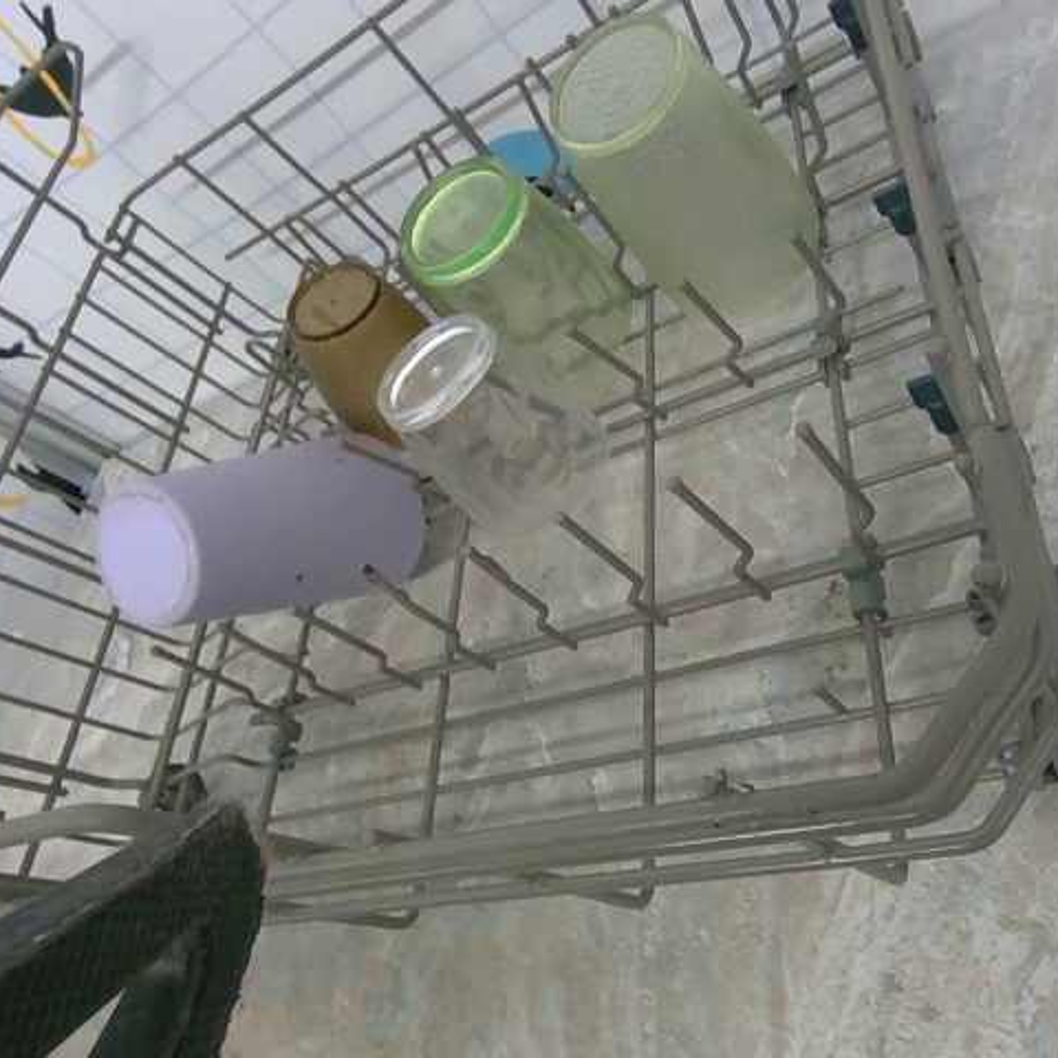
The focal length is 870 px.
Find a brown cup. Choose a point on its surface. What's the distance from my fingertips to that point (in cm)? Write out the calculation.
Where the fingertips would meet: pixel (674, 845), depth: about 9.5 cm
Brown cup: pixel (351, 320), depth: about 40.8 cm
Ahead = object depth - fingertip depth = 40.8 - 9.5 = 31.3 cm
Right of the fingertips: about -14.7 cm
Down from the fingertips: about -13.4 cm
Distance = sqrt(ahead^2 + right^2 + down^2) = sqrt(31.3^2 + (-14.7)^2 + (-13.4)^2) = 37.1 cm
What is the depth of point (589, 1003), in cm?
31.9
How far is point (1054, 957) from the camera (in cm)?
25.1
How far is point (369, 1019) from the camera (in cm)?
36.7
